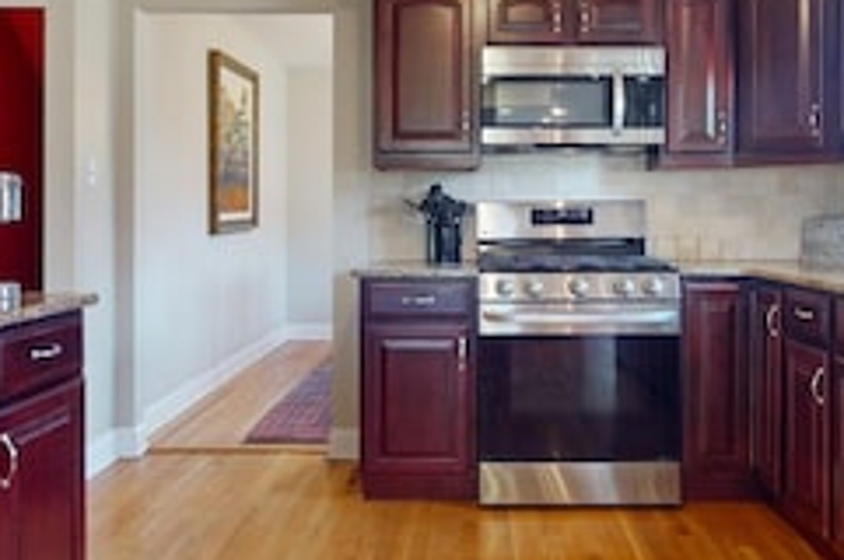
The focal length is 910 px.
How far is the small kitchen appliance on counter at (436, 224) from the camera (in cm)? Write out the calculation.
Edges: (434, 183), (456, 266)
Physical size ~ 37.3 cm
Size in pixels = sqrt((456 - 434)**2 + (266 - 183)**2) = 86 px
Distance = focal length * physical size / size in pixels = 910 * 37.3 / 86 = 394.7 cm
